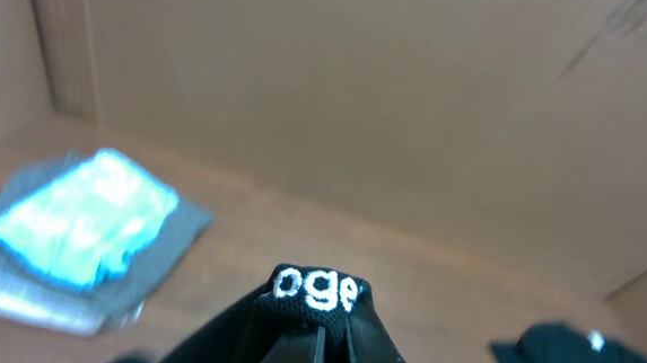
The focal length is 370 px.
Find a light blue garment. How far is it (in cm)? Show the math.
Location: (76, 230)
Endpoints: (41, 275), (129, 159)
Size in the image = √((129 − 41)² + (275 − 159)²) = 146 px
Real size ≈ 24.2 cm
Depth = focal length × real size / size in the image = 370 × 24.2 / 146 = 61.3 cm
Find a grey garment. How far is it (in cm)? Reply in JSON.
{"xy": [117, 294], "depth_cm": 52.7}
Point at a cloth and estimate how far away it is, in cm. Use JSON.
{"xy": [552, 350], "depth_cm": 87.3}
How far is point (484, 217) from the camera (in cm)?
93.0
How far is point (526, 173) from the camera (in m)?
0.834
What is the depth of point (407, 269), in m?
0.897
